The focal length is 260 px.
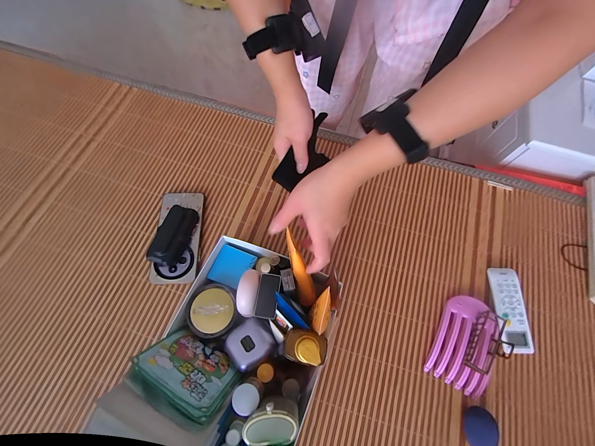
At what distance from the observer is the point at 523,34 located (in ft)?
0.64

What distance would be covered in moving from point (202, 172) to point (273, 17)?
0.42 metres

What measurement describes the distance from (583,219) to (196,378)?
2.384 feet

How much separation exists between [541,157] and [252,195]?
1.987 feet

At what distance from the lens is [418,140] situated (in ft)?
0.81

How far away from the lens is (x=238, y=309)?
1.160 feet

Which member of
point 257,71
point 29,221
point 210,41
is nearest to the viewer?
point 29,221

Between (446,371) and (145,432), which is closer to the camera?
(145,432)

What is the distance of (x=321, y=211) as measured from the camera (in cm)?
29.3

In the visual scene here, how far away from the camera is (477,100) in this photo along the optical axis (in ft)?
0.75

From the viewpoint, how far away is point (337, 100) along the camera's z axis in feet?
1.83

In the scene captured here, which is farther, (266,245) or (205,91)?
(205,91)

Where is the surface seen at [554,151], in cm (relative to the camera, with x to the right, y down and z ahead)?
(50.6, -14.2, 51.1)

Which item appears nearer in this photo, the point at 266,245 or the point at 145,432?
the point at 145,432

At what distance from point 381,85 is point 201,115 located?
0.42m

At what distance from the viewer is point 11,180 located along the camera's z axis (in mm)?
515

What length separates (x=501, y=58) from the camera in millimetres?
208

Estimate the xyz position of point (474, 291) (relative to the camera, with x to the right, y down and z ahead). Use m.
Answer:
(0.311, 0.121, 0.456)

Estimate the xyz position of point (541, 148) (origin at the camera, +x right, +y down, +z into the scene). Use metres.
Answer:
(0.487, -0.148, 0.518)

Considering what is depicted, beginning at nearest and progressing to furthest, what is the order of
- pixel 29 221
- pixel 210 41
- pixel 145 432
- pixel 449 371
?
1. pixel 145 432
2. pixel 449 371
3. pixel 29 221
4. pixel 210 41

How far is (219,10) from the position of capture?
4.484 ft

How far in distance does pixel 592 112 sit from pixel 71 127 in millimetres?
1102

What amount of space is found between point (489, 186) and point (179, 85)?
5.945ft
